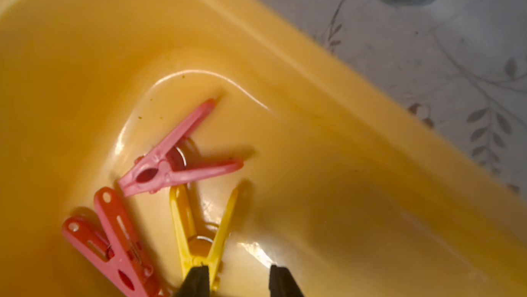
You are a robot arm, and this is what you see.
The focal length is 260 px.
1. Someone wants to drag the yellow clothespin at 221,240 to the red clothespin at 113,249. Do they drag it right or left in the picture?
Left.
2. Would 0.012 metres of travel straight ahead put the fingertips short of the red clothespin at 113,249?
Yes.
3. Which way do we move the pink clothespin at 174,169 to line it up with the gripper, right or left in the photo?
Right.
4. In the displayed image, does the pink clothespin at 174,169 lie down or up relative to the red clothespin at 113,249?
Up.
